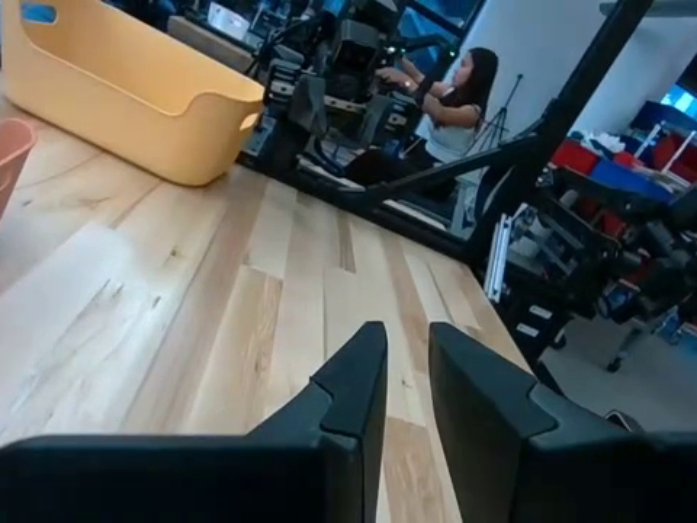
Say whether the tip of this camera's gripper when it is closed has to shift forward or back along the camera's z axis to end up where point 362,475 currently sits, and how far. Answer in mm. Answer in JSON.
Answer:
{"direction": "back", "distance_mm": 50}

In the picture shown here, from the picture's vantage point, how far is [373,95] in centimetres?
54.7

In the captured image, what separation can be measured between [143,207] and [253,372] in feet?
0.64

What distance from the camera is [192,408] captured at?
26.2 cm

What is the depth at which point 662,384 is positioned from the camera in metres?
2.79

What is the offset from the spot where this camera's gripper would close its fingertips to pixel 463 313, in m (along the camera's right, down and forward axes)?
(0.124, 0.041, 0.442)

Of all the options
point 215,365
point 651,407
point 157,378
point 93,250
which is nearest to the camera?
point 157,378

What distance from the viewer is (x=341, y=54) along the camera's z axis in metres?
0.53

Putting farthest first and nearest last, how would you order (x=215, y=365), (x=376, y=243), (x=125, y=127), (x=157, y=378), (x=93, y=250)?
(x=376, y=243) → (x=125, y=127) → (x=93, y=250) → (x=215, y=365) → (x=157, y=378)

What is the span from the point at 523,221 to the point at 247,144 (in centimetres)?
47.4

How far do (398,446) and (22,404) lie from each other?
21.5cm

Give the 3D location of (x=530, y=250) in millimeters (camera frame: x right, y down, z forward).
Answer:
(335, -20, 854)

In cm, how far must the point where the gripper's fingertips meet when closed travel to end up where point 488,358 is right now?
2.8

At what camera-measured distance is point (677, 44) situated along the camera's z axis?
10.420ft

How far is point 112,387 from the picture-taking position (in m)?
0.25

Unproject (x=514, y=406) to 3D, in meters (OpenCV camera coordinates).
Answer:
(0.024, 0.020, 0.066)

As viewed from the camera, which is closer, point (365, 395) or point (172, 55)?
point (365, 395)

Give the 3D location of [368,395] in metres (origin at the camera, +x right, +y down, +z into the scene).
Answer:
(0.003, 0.020, 0.070)

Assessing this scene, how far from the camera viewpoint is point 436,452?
0.33m

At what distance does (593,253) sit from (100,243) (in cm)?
80.2

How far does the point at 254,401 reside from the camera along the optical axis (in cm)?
28.7

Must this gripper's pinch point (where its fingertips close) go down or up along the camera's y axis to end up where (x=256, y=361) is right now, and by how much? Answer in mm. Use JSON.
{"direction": "down", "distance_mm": 47}

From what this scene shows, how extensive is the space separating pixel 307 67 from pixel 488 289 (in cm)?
38.2

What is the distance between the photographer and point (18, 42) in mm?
448

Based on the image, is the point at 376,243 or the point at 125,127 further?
the point at 376,243

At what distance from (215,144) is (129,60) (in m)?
0.24

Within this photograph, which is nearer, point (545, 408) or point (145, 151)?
point (545, 408)
